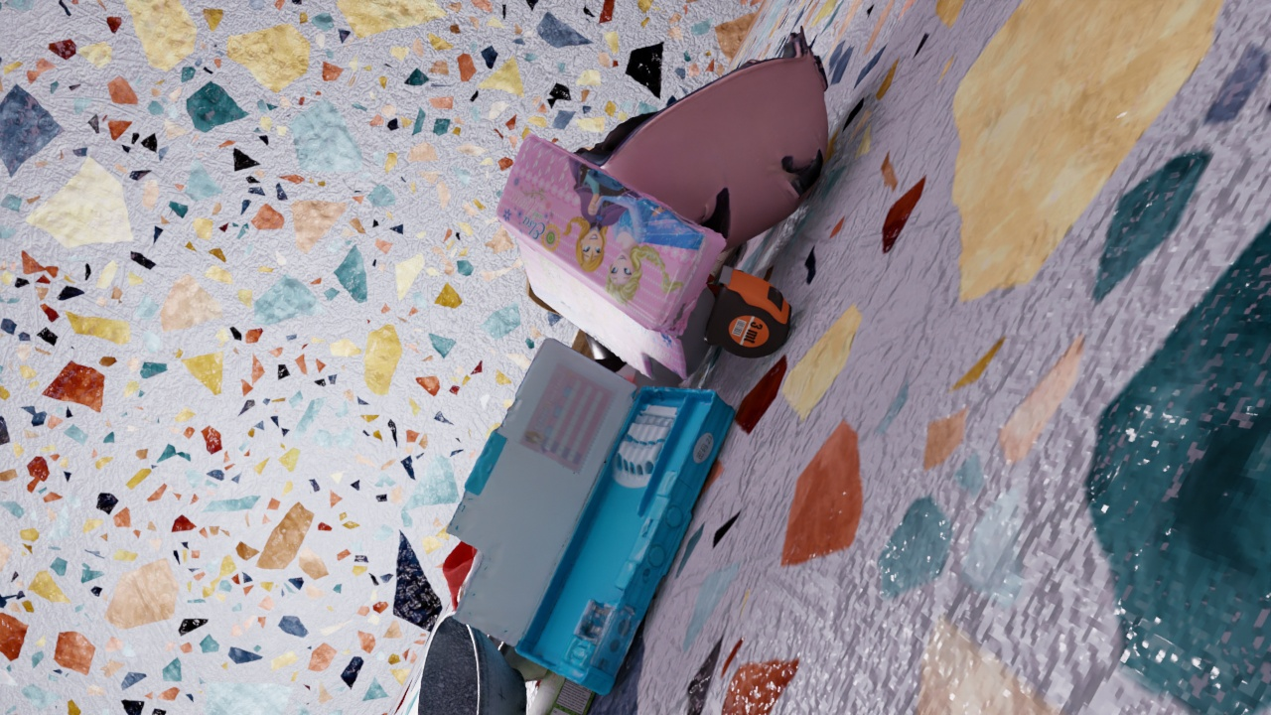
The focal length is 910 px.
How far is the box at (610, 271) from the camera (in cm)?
72.7
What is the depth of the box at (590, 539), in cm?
68.4
